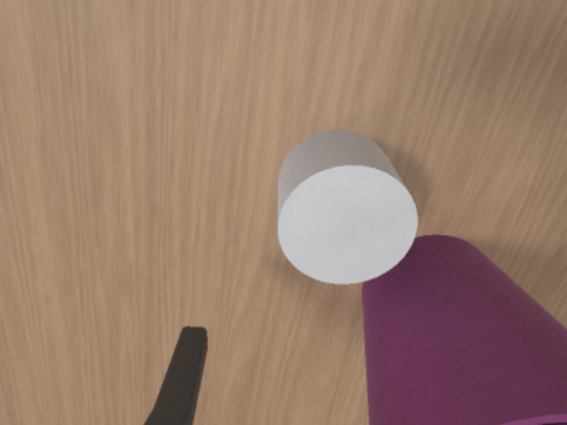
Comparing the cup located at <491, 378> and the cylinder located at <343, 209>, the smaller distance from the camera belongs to the cup.
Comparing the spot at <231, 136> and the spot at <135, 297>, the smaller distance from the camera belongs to the spot at <231, 136>.
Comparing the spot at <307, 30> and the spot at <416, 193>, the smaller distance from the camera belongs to the spot at <307, 30>.
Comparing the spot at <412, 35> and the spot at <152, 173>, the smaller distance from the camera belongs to the spot at <412, 35>.
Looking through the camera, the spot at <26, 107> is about 16.5 centimeters away.
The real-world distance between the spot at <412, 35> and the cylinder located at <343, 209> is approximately 7.1 centimeters.
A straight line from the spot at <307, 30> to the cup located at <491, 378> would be 12.8 centimeters long.
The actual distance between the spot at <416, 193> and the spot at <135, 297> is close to 14.9 centimeters.
